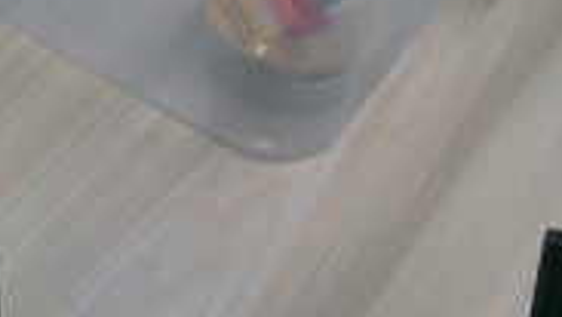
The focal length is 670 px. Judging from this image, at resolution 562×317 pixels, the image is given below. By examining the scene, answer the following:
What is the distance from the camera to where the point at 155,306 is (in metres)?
0.21

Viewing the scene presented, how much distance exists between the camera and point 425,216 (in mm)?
237

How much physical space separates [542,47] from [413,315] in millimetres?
130

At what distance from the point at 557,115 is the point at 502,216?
5.2cm

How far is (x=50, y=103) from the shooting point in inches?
10.21

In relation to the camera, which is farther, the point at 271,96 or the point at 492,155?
the point at 492,155

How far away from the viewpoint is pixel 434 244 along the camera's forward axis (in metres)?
0.23

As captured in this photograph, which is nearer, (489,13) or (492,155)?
(492,155)

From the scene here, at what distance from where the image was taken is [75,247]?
0.736ft

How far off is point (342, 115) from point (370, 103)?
0.080ft

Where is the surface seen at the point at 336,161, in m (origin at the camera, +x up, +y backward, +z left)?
(-0.002, -0.248, -0.019)

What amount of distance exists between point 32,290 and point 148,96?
0.09 metres

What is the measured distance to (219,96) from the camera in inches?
9.27

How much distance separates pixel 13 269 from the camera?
218mm

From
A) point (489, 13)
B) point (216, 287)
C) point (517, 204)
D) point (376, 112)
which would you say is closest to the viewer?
point (216, 287)

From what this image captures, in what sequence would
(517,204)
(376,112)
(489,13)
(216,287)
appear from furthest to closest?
(489,13), (376,112), (517,204), (216,287)

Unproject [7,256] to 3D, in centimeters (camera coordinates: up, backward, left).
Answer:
(-3.4, -22.1, 9.5)

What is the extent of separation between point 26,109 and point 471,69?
176 mm

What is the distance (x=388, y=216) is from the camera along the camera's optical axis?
0.24m

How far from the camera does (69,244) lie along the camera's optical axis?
0.23m

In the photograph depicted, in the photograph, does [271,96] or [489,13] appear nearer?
[271,96]

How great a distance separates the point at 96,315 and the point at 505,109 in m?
0.17

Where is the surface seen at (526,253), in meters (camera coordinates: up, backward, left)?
(-0.032, -0.230, -0.081)
